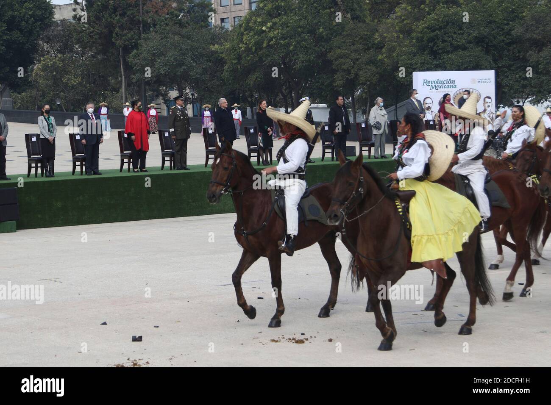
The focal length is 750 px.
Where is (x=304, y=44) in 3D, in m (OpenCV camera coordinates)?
(1.90, -10.47, 49.84)

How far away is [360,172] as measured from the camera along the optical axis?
24.3 feet

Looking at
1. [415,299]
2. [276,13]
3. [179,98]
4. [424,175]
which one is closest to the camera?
[424,175]

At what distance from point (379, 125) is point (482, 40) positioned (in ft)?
72.0

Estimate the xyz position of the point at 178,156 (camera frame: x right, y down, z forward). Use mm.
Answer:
(-2602, -1219, 20109)

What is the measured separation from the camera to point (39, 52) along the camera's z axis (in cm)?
6384

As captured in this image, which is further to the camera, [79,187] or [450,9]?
[450,9]

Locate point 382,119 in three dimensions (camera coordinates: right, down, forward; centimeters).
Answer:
(332, -256, 2320)

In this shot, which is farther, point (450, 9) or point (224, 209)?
point (450, 9)

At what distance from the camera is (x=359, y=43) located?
161ft

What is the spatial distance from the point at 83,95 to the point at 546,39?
36.5 meters

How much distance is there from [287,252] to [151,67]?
160 ft

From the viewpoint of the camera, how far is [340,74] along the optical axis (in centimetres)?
4897

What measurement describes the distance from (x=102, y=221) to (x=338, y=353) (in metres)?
11.4

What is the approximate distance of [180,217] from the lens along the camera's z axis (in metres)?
18.8

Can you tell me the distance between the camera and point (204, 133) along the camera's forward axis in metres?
21.4

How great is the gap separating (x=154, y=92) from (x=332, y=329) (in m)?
58.0

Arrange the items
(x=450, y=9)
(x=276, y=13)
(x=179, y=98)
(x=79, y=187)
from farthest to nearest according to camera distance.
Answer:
(x=276, y=13) → (x=450, y=9) → (x=179, y=98) → (x=79, y=187)

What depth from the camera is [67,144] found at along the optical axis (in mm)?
39094

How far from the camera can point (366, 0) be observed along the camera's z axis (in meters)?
55.4

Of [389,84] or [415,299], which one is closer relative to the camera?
[415,299]

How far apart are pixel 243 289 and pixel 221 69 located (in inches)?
1920

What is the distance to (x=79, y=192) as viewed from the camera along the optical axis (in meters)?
17.2
